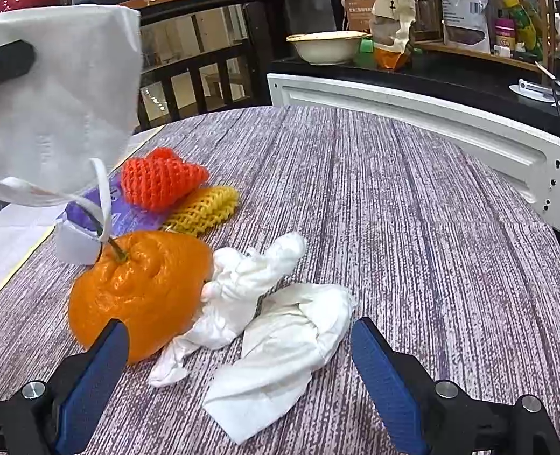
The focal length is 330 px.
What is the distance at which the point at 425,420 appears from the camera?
0.065 m

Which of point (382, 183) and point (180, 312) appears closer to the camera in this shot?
point (180, 312)

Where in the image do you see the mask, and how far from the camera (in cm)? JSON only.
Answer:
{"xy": [57, 104], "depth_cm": 12.3}

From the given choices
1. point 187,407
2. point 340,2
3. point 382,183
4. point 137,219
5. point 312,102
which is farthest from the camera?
point 340,2

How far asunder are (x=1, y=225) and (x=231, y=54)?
1.240 metres

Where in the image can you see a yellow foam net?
[205, 209]

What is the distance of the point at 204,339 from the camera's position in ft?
0.597

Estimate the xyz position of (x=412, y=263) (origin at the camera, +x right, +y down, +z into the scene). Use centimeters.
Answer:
(9.5, 2.4, 22.4)

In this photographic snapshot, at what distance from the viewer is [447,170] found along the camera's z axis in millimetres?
316

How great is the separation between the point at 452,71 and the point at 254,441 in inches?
26.15

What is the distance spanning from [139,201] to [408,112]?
50.2cm

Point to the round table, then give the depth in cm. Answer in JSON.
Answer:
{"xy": [402, 239], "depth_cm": 24.4}

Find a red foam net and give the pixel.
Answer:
[160,182]

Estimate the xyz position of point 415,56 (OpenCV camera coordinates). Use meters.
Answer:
(0.325, -0.395, 0.653)

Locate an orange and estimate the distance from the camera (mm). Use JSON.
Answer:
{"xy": [138, 293], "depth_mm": 160}

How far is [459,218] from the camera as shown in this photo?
0.254 metres

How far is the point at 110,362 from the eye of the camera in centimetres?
8.9

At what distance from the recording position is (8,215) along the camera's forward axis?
41.3 centimetres

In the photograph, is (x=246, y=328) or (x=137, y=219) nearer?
(x=246, y=328)

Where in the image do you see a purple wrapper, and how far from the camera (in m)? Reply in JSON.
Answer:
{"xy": [127, 212], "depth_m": 0.272}

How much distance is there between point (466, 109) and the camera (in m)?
0.461

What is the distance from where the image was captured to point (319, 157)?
14.70 inches

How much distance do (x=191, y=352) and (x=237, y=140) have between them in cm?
33.6
